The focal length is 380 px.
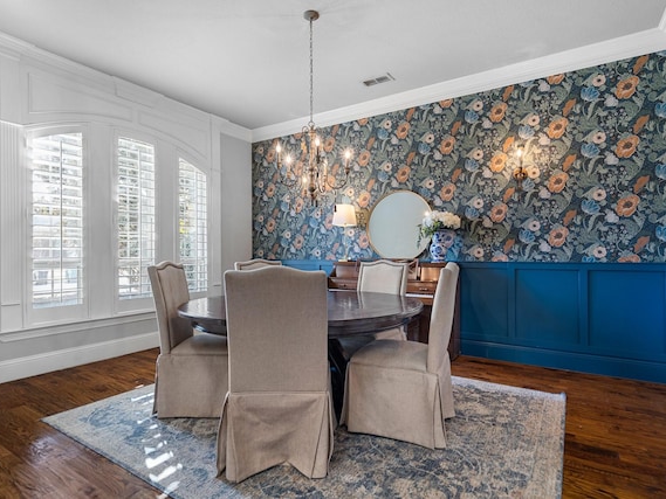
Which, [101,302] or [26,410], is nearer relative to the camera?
[26,410]

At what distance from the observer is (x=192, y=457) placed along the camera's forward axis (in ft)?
6.52

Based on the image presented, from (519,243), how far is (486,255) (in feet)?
1.03

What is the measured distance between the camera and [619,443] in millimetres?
2078

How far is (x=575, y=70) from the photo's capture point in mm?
3353

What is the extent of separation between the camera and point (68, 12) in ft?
9.23

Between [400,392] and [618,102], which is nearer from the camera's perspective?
[400,392]

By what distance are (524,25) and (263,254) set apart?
401 cm

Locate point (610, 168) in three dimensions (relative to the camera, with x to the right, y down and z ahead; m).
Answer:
(2.34, -0.68, 3.22)

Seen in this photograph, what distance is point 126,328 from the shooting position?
13.4 feet

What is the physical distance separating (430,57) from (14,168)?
145 inches

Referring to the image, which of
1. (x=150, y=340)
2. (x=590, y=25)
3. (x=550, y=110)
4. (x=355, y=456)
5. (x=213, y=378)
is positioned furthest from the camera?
(x=150, y=340)

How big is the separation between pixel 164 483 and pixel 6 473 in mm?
808

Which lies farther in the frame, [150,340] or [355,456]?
[150,340]

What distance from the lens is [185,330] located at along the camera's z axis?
2639 mm

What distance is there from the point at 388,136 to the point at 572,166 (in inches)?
74.2

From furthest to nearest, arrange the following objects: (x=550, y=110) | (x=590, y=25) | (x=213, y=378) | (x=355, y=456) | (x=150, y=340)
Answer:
(x=150, y=340) → (x=550, y=110) → (x=590, y=25) → (x=213, y=378) → (x=355, y=456)

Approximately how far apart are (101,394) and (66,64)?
2944 mm

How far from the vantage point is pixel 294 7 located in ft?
8.98

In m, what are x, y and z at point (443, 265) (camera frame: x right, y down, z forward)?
(1.08, 0.16, 3.75)

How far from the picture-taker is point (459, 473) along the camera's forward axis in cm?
180

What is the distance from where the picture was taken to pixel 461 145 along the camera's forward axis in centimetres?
390

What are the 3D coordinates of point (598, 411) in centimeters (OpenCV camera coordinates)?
(173, 106, 248)
